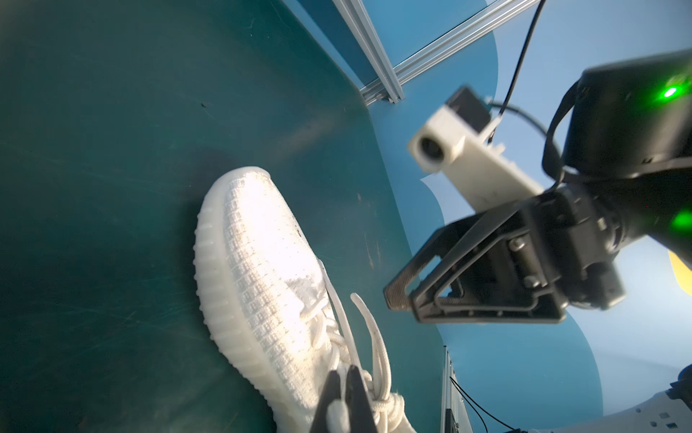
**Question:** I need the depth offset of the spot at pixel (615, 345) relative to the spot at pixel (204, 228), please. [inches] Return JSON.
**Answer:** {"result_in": 17.6}

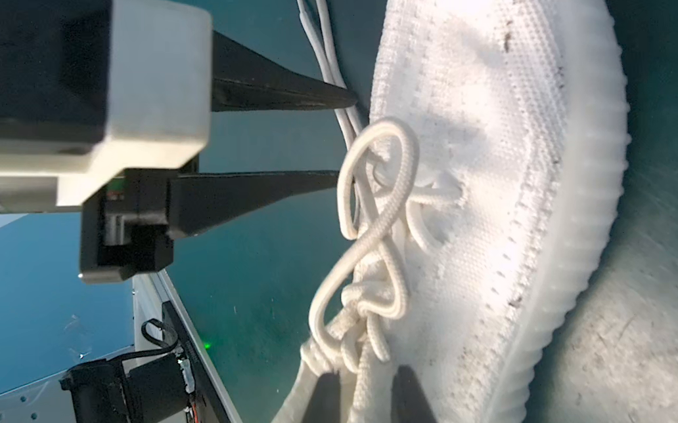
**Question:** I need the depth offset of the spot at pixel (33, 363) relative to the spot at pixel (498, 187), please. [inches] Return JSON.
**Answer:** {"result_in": 25.6}

